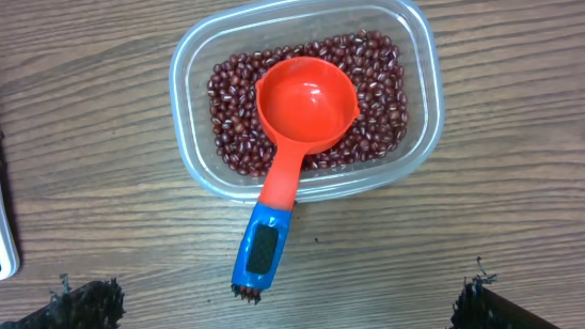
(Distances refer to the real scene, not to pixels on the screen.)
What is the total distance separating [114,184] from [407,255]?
0.247 metres

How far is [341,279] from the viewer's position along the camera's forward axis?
27.8 cm

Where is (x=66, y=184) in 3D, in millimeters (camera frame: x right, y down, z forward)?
(-192, 17, 291)

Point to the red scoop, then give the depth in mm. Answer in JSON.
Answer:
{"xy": [304, 111], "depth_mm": 240}

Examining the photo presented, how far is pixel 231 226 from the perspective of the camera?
0.282 meters

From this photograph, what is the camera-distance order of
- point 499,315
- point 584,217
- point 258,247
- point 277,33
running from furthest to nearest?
point 584,217
point 277,33
point 258,247
point 499,315

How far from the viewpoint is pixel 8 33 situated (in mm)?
293

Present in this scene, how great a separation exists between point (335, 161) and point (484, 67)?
0.141m

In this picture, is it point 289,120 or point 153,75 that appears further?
point 153,75

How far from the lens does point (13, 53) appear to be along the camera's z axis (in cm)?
29.3

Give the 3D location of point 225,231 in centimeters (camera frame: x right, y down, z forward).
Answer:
(-5.5, 5.5, 28.3)

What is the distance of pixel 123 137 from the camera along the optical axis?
287 millimetres

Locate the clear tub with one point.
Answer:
[192,68]

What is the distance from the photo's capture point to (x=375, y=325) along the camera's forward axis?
276 millimetres

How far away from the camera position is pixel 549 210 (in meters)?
0.268

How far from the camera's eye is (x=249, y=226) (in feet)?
0.634

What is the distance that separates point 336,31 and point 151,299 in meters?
0.257

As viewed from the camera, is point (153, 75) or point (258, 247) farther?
point (153, 75)

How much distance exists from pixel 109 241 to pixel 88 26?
0.595 ft
